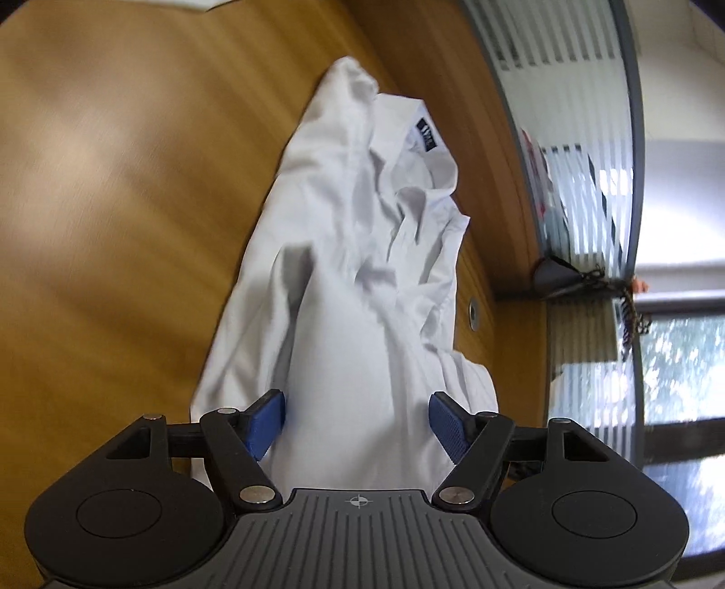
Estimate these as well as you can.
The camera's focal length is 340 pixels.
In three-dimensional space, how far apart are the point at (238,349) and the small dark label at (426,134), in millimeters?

The distance from the point at (238,349) to the small dark label at (426,134) is 372 millimetres.

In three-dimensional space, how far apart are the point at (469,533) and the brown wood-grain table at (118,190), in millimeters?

The distance from the point at (469,533) to the brown wood-grain table at (118,190) is 174 millimetres.

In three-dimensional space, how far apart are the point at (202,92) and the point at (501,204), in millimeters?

The distance from the point at (202,92) to the point at (501,204) is 512 millimetres.

